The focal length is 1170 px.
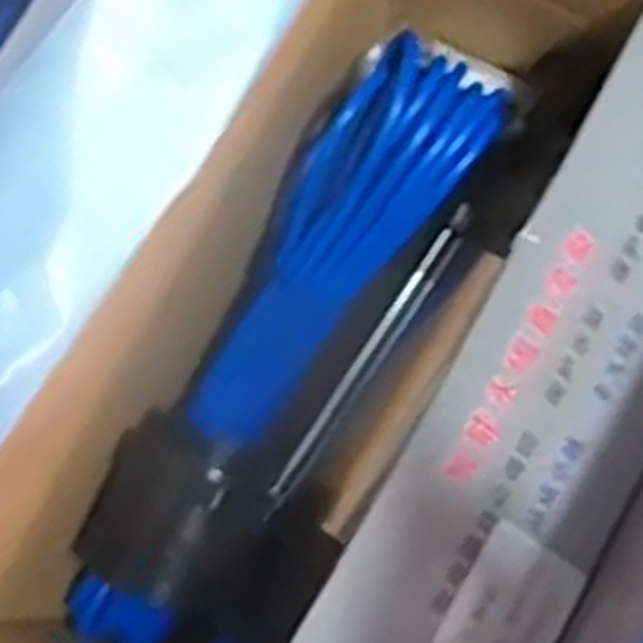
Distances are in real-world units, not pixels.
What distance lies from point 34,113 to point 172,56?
0.048 metres

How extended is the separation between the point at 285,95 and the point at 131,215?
0.632 feet

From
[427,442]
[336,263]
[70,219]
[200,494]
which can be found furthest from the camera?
[336,263]

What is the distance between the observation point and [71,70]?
0.384 meters

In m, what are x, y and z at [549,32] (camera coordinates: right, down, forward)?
(0.121, -0.152, 0.620)

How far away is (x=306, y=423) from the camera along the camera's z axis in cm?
60.9

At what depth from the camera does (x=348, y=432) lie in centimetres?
60.4

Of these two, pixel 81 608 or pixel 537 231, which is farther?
pixel 81 608

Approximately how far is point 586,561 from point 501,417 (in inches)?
3.43

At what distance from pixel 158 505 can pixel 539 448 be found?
0.584ft

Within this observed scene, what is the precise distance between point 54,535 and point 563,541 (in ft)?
0.802

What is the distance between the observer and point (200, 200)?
0.552m

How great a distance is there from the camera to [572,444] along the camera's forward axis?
20.18 inches

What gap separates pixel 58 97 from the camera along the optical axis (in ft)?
1.267

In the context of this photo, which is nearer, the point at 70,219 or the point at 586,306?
the point at 70,219

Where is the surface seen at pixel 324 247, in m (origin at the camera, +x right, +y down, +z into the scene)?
(0.002, -0.037, 0.593)

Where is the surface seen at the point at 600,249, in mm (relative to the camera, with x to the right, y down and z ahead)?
(124, -32, 514)

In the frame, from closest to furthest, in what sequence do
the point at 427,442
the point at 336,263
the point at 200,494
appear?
the point at 427,442 < the point at 200,494 < the point at 336,263

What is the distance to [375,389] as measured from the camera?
604 mm

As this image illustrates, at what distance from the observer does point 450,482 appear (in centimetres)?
48.5

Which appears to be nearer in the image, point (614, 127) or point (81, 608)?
point (614, 127)

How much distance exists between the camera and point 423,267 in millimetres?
602

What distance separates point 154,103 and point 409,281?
23.5 cm
